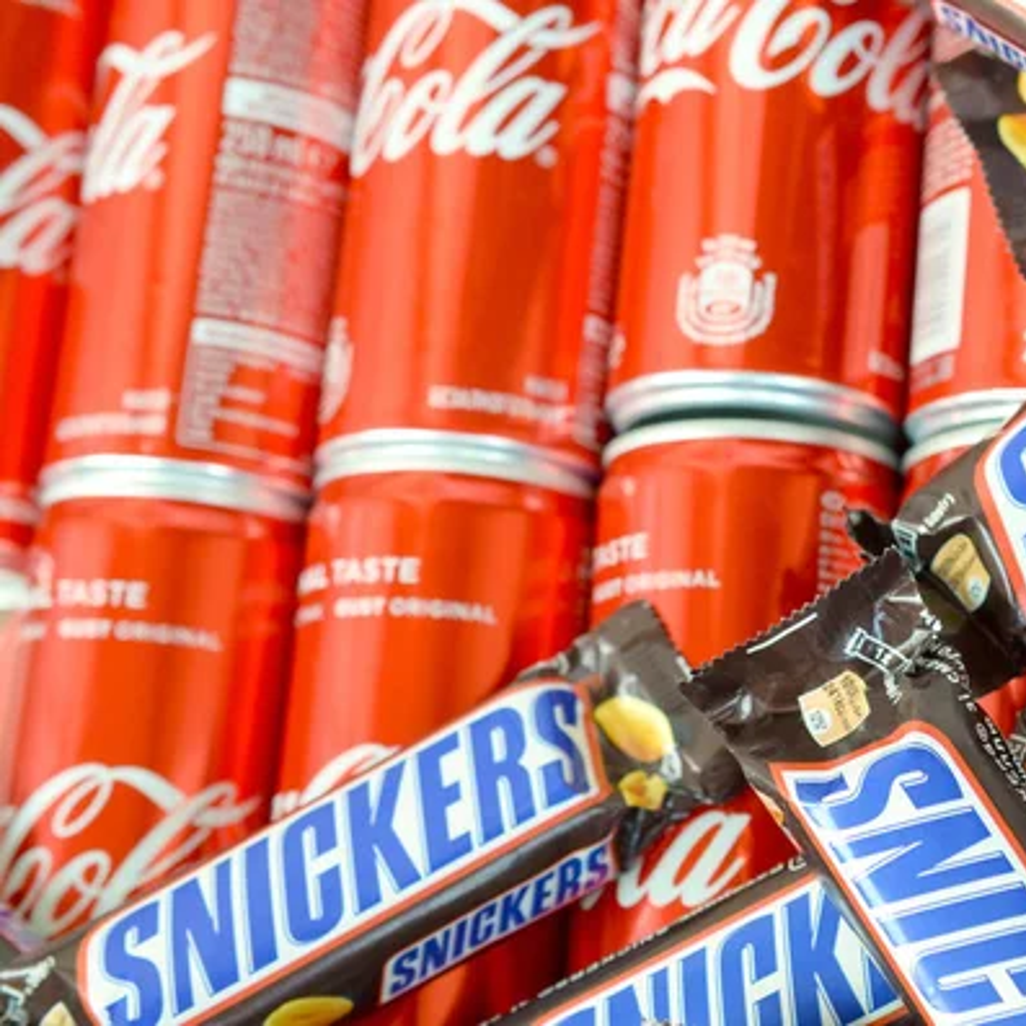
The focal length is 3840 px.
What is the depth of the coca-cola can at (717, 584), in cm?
64.2
